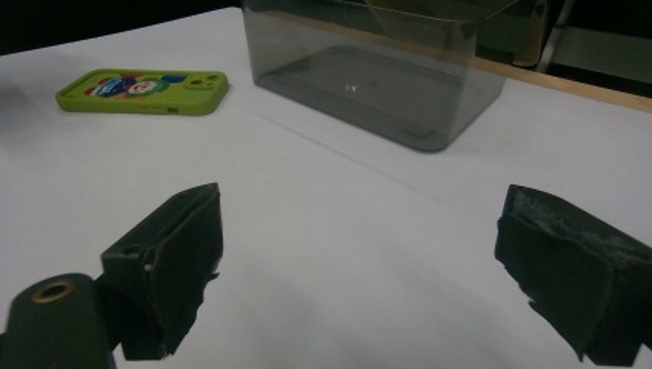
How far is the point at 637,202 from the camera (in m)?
0.22

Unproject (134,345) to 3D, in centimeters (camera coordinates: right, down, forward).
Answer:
(-3.8, 3.3, 6.7)

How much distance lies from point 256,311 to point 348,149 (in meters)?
0.15

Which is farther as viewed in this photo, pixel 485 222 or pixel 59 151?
pixel 59 151

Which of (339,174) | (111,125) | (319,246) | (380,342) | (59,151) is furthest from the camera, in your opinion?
(111,125)

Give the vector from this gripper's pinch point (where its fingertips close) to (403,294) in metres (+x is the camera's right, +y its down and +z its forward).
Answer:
(0.031, 0.050, 0.059)

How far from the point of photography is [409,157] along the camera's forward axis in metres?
0.26

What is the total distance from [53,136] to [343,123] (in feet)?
0.82

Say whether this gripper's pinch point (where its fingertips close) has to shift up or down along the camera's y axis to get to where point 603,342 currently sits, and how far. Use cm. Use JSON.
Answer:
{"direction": "down", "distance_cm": 2.3}

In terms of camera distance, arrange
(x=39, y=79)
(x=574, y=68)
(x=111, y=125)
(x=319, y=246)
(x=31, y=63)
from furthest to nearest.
(x=574, y=68), (x=31, y=63), (x=39, y=79), (x=111, y=125), (x=319, y=246)

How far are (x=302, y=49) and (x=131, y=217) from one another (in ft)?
0.62

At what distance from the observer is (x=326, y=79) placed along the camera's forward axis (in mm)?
289

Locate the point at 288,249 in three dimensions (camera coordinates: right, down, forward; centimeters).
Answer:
(-2.1, 3.8, 19.3)

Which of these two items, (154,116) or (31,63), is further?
(31,63)

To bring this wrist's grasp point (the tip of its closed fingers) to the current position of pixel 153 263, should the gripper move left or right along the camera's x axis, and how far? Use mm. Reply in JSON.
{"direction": "left", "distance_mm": 41}

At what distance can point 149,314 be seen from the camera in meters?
0.06

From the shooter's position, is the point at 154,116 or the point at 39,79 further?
the point at 39,79

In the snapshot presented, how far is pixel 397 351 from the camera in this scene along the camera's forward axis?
150 millimetres

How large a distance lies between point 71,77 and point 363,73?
0.34 meters

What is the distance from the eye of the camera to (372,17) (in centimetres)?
23.5

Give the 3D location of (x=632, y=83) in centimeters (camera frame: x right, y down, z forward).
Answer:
(117.2, -38.2, 126.8)

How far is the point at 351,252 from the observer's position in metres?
0.19

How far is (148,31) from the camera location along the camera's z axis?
20.47 inches

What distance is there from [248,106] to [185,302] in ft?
0.90

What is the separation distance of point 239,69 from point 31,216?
0.26m

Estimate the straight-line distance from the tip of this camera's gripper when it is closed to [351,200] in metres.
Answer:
0.11

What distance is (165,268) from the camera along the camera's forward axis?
6.6 cm
